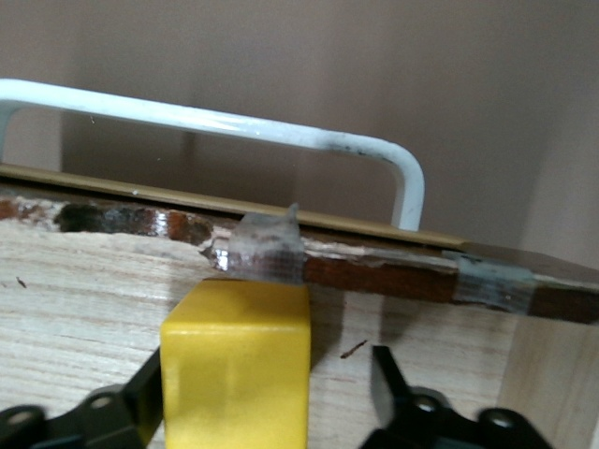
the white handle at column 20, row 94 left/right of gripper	Left.
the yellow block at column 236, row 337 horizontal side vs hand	Left.
